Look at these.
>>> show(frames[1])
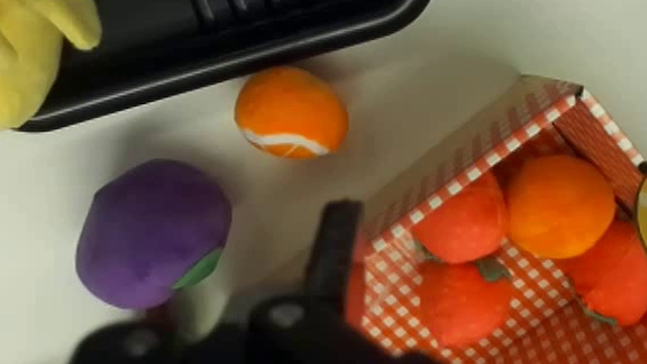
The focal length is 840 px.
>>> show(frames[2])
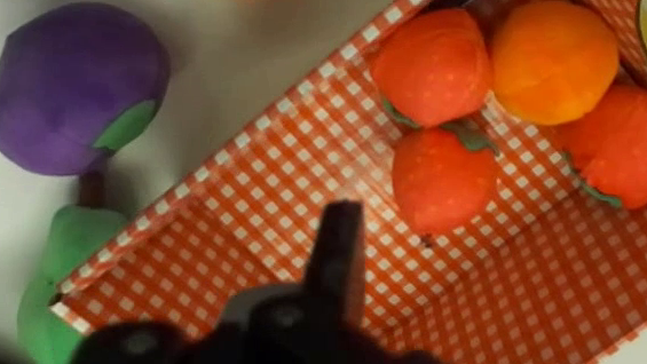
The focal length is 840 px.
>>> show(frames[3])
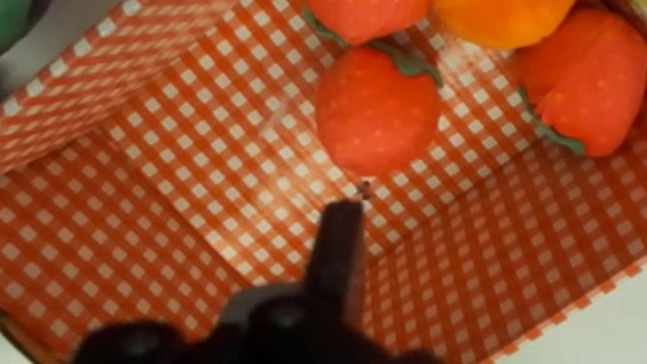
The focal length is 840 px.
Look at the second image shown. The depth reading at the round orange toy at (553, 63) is 351 mm.
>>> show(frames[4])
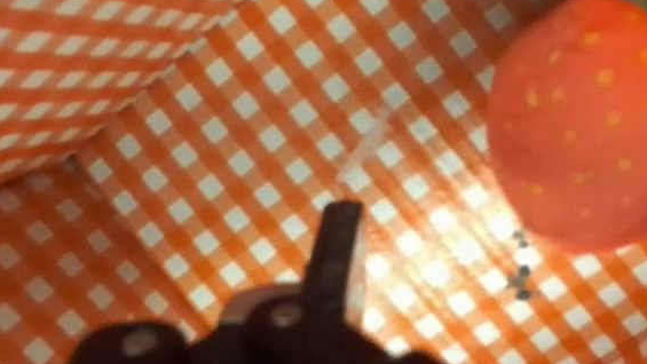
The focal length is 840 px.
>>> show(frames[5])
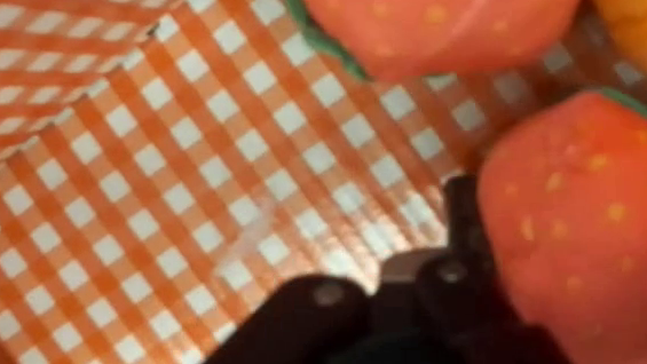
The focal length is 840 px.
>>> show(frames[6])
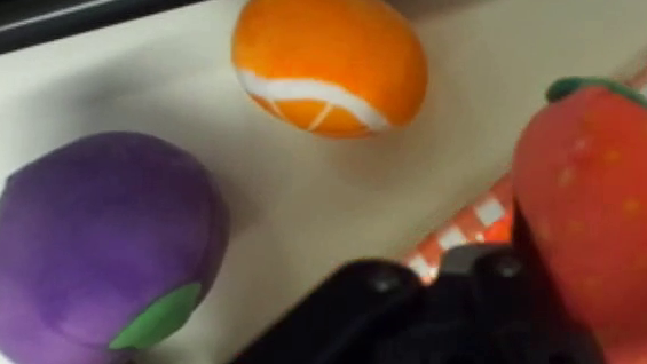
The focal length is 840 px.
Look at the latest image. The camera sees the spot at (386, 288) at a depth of 120 mm.
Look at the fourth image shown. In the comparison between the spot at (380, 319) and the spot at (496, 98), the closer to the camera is the spot at (496, 98).
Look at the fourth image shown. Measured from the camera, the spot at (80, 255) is 218 mm away.
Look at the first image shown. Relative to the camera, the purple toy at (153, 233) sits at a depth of 421 mm.
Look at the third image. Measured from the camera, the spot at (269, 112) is 374 mm away.
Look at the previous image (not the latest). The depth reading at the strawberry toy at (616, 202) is 124 mm.
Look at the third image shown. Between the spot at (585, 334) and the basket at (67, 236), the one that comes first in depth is the basket at (67, 236).
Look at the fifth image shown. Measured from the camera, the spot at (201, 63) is 180 mm away.
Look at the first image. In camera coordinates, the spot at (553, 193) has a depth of 421 mm.
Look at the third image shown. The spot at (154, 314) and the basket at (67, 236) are 48 mm apart.
